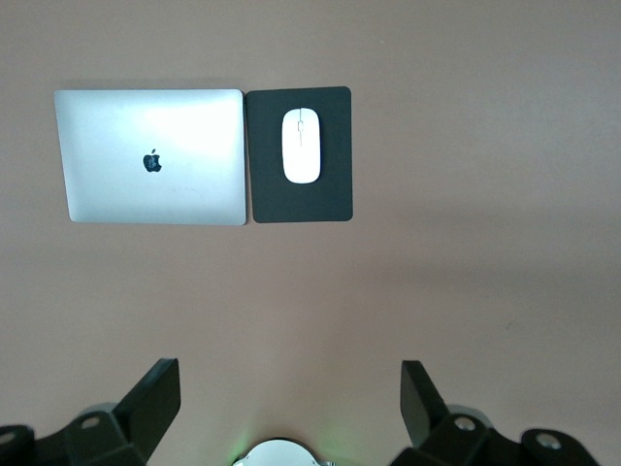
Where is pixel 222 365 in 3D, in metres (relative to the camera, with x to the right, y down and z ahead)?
(-0.167, 0.235, 0.688)

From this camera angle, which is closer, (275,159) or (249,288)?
(275,159)

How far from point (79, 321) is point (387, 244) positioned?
57.3 centimetres

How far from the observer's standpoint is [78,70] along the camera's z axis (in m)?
0.59

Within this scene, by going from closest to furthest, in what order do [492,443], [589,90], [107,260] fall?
[492,443] → [589,90] → [107,260]

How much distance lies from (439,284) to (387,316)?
10.2 centimetres

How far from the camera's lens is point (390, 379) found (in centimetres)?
67.7

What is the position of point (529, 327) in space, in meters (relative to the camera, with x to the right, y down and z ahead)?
(0.371, 0.156, 0.642)

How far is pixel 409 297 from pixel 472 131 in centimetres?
28.5

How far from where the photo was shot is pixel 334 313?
25.76 inches

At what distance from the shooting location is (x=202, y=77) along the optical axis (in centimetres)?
57.9

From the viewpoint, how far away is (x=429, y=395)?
120mm

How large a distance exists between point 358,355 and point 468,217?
0.30 m

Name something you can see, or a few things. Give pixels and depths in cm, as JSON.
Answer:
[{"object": "white mouse", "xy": [302, 146], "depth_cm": 58.9}, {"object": "closed silver laptop", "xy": [149, 155], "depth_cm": 60.5}]

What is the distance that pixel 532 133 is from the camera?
22.56 inches

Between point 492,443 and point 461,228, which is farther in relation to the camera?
point 461,228

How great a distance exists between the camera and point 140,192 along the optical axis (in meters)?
0.62

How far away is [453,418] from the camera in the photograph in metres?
0.11
